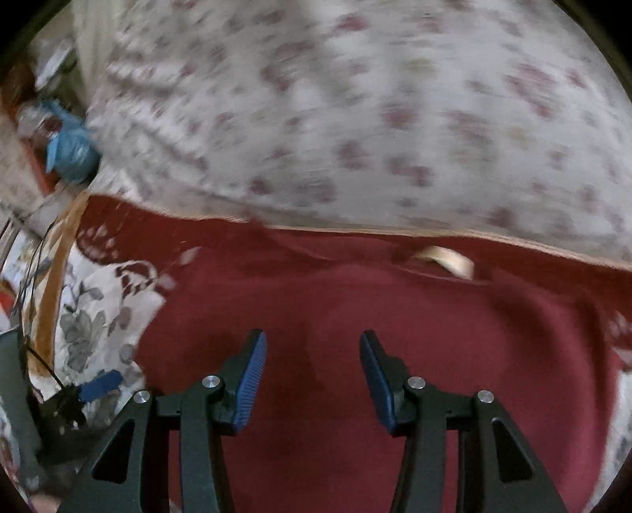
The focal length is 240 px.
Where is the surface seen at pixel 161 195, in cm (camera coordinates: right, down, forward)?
(-26.2, -13.3, 35.1)

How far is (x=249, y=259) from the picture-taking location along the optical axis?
231 millimetres

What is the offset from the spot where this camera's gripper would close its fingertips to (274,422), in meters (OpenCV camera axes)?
(-0.024, 0.058, 0.002)

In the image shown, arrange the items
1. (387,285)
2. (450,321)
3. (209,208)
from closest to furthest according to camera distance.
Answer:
(450,321) < (387,285) < (209,208)

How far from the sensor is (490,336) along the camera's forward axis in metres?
0.132

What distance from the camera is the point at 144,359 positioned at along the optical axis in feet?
0.546

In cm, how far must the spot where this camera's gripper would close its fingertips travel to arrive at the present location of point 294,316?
4.6

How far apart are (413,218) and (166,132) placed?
0.368 metres

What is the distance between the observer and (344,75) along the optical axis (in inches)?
6.61

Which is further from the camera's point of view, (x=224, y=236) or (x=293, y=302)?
(x=224, y=236)

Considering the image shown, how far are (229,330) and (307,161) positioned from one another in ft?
0.570

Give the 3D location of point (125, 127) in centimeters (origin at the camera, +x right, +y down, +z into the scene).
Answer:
(-37.6, -29.2, 31.6)

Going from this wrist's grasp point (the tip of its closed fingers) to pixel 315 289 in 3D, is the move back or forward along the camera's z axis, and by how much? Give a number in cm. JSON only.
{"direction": "forward", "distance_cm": 5.8}

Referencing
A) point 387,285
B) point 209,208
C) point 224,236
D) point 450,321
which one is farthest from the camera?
point 209,208

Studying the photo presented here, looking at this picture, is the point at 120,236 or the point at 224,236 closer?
the point at 224,236

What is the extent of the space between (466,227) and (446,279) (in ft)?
0.236

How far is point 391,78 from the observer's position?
0.154m

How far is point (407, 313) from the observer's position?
16.4 cm

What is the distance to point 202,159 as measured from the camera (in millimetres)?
277

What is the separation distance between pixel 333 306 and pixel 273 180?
6.29 inches

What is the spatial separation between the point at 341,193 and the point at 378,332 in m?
0.142

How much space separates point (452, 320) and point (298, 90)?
246 mm

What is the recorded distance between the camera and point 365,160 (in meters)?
0.204

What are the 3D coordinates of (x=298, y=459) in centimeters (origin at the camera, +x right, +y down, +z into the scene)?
(-0.8, 11.4, 11.5)

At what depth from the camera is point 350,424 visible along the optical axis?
12.6cm

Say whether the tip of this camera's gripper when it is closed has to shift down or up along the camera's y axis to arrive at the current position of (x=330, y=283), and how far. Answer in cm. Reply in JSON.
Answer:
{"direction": "up", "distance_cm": 2.7}

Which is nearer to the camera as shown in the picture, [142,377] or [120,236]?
[142,377]
